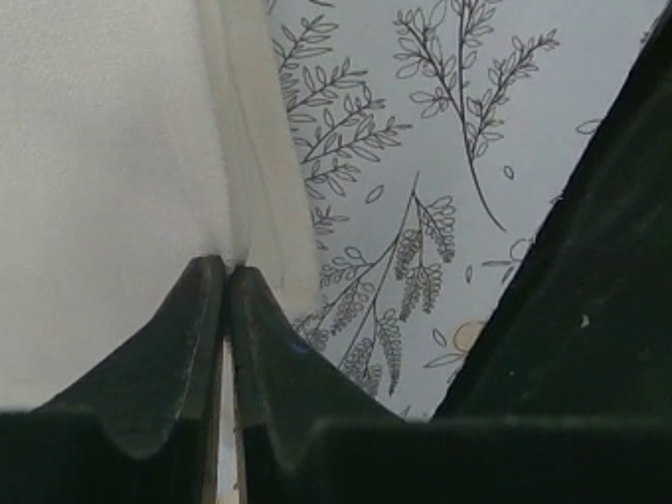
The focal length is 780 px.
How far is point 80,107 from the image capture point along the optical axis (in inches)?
6.32

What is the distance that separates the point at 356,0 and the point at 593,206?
8.5 cm

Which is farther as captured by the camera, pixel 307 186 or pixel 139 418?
pixel 307 186

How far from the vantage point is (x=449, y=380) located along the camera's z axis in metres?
0.231

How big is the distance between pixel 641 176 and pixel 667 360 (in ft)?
0.209

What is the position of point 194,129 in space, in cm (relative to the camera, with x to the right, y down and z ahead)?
(-3.0, -2.6, 16.3)

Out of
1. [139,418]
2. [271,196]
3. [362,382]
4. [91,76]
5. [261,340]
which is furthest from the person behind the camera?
[362,382]

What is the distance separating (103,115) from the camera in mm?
161

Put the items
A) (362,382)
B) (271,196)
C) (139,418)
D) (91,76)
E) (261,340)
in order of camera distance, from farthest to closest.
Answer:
(362,382)
(271,196)
(91,76)
(261,340)
(139,418)

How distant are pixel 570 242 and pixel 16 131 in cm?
14.3

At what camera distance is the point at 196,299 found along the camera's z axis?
119 mm

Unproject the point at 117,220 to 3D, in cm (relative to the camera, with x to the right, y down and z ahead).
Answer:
(-5.0, -0.7, 17.1)

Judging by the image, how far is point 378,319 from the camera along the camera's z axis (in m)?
0.216

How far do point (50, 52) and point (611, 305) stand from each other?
16.4 centimetres

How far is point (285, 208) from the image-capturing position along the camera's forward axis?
185 mm

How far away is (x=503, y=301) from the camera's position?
0.723 ft

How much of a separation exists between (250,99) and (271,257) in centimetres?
4.2

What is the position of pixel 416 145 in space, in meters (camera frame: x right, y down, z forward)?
(0.019, -0.026, 0.191)

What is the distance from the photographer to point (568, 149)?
199 millimetres

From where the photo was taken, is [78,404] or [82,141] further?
[82,141]

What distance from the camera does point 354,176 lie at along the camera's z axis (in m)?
0.193

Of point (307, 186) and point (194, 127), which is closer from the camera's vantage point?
point (194, 127)

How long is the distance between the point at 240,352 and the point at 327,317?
4.53 inches
